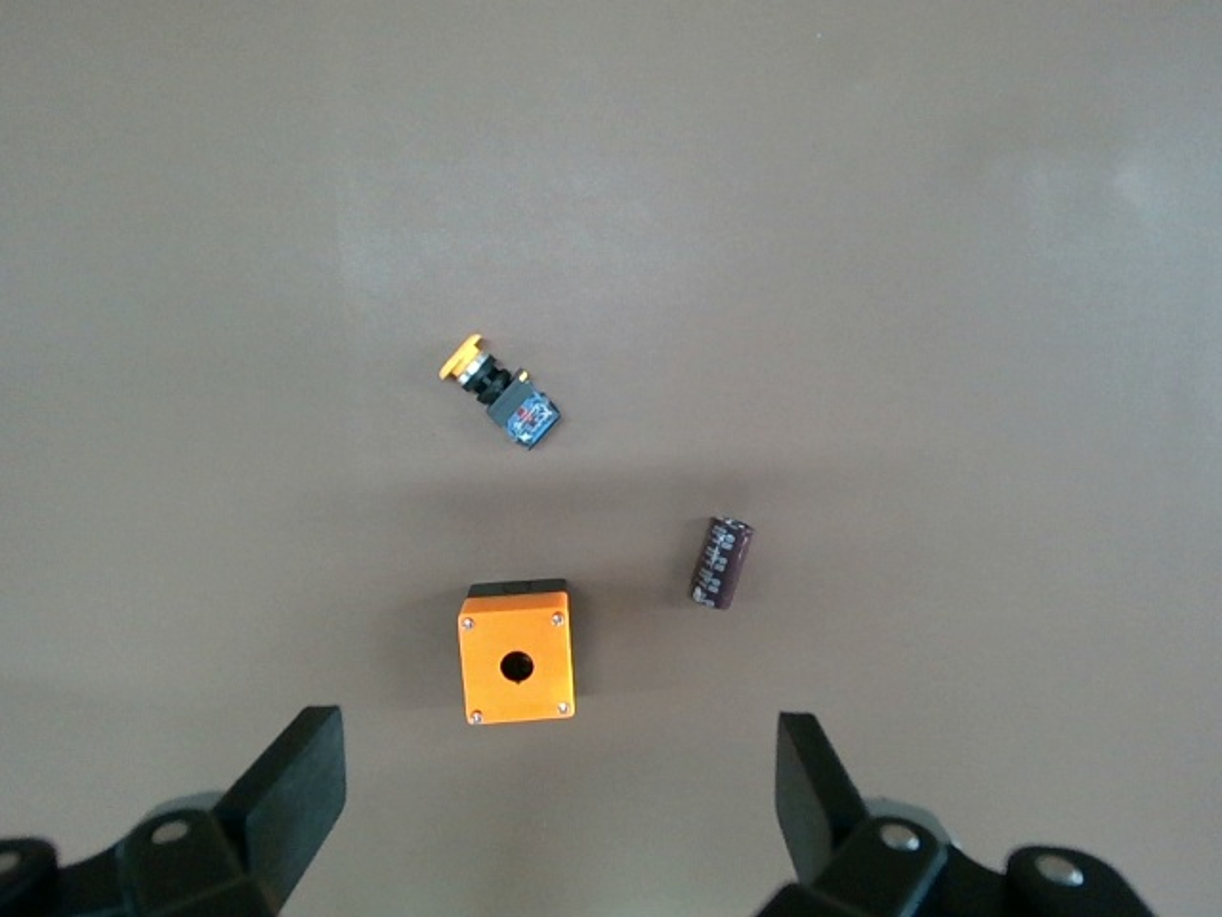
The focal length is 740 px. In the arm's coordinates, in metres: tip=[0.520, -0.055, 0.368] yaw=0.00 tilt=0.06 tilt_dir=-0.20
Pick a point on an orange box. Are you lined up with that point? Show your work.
Orange box: pixel (516, 648)
Going straight down, the gripper lands at: (563, 479)
Gap right in the picture ≈ -0.034 m
Gap up in the picture ≈ -0.102 m
Picture right, in the arm's axes = (cos(yaw), sin(yaw)) = (cos(0.00), sin(0.00)) = (1.000, 0.000)
Picture up, in the arm's axes = (-sin(yaw), cos(yaw)) = (0.000, 1.000)
Move = gap right × picture right + gap up × picture up = -0.034 × (1.000, 0.000) + (-0.102) × (0.000, 1.000) = (-0.034, -0.102) m
New position = tip + move = (0.520, -0.055) + (-0.034, -0.102) = (0.486, -0.157) m
Distance to move = √((-0.034)² + (-0.102)²) = 0.108 m
Lined up (within 0.02 m)? 0.108 ≥ 0.02, so no
